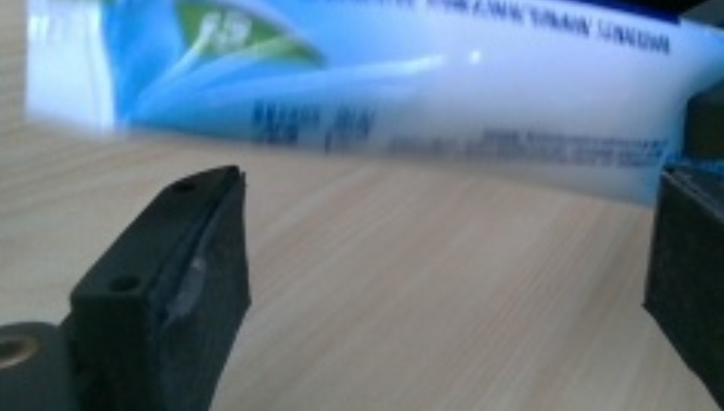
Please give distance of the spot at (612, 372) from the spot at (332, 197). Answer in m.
0.118
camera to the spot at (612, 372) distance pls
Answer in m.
0.239
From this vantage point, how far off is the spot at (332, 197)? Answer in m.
0.228
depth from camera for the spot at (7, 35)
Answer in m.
0.205
